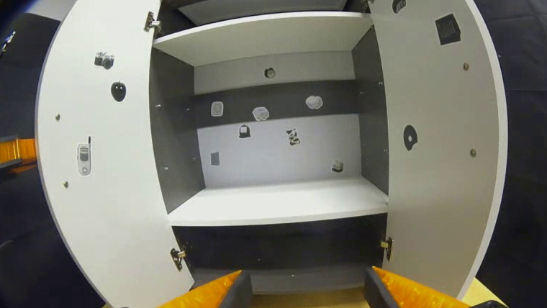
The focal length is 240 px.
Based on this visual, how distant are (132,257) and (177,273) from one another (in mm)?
141

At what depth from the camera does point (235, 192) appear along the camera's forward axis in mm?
605

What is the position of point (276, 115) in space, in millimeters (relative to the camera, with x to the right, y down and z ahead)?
(8, -125, 650)

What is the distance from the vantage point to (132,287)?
0.294 metres

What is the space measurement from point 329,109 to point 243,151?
0.925 ft

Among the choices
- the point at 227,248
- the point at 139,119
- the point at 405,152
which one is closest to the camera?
the point at 405,152

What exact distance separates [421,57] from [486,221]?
23.2 cm

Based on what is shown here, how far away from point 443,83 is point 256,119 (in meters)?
0.520

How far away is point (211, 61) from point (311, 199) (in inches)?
21.07

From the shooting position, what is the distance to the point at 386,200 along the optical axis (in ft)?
1.379

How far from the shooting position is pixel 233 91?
0.654 meters

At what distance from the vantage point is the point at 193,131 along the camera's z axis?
0.650 meters

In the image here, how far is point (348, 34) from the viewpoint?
479 mm

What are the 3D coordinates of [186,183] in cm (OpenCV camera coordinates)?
(-23.3, 8.3, 57.6)

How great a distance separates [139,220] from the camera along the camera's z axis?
1.155ft

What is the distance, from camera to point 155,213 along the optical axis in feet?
1.321

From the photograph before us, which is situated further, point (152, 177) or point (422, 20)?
point (152, 177)

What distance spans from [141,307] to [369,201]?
1.714ft

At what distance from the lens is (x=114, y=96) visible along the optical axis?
320mm

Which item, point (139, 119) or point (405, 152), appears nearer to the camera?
point (405, 152)

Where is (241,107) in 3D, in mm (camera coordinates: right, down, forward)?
(-95, -153, 657)

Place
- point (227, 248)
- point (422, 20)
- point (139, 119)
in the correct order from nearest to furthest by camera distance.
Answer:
1. point (422, 20)
2. point (139, 119)
3. point (227, 248)

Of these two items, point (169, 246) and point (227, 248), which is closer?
point (169, 246)
